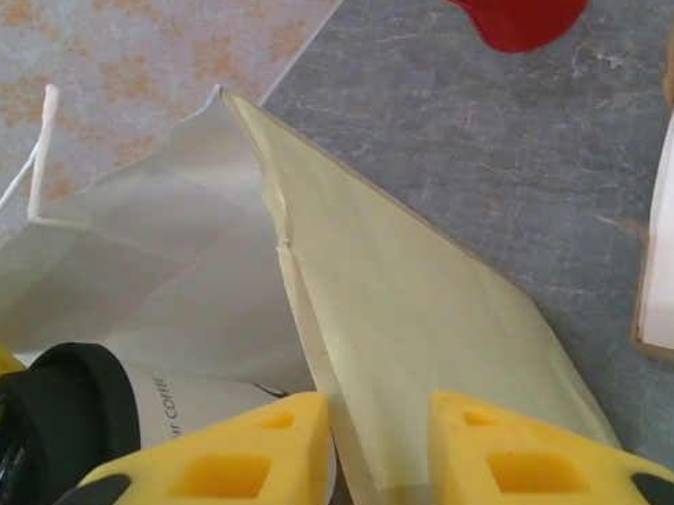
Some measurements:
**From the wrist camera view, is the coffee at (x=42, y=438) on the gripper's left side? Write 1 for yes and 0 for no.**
1

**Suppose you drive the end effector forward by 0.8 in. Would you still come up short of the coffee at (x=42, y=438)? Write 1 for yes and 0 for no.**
1

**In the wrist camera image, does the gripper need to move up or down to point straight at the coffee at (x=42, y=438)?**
Down.

